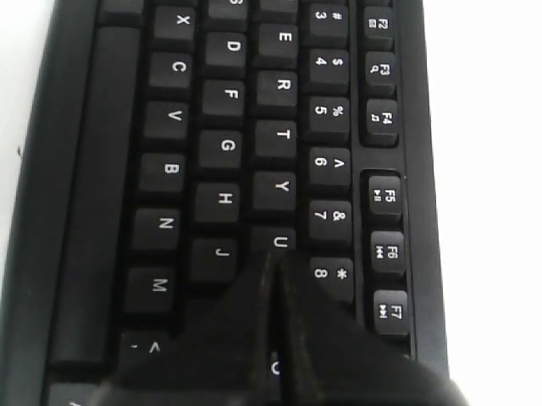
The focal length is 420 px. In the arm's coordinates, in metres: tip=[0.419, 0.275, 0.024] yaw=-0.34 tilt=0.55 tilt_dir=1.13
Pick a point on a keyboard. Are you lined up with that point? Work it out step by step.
Keyboard: pixel (207, 133)
Going straight down, the gripper lands at: (271, 298)
Error right in the image: about -0.024 m
Error up in the image: about 0.055 m
Image right, in the arm's axes = (cos(yaw), sin(yaw)) = (cos(-0.34), sin(-0.34)) = (0.943, -0.333)
Image up, in the arm's axes = (-sin(yaw), cos(yaw)) = (0.333, 0.943)
Move = error right * image right + error up * image up = -0.024 * (0.943, -0.333) + 0.055 * (0.333, 0.943) = (-0.004, 0.060) m
New position = tip + move = (0.419, 0.275) + (-0.004, 0.060) = (0.415, 0.335) m
Distance to move = sqrt((-0.004)^2 + 0.060^2) = 0.060 m
Lined up (within 0.02 m)? 0.060 >= 0.02, so no
